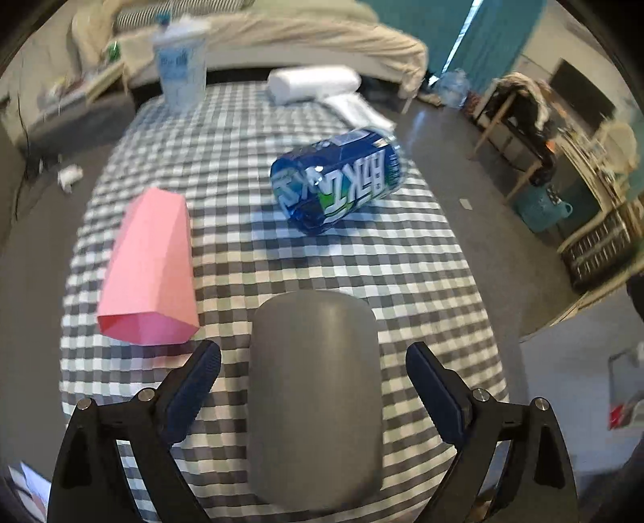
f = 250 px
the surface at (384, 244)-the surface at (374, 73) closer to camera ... surface at (384, 244)
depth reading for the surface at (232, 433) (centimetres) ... 13.0
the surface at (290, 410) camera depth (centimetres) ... 8.7
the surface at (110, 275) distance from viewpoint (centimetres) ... 10.2
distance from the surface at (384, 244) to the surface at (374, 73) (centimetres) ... 156.8
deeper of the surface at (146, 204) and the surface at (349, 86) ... surface at (349, 86)
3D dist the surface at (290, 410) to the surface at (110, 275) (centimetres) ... 11.6
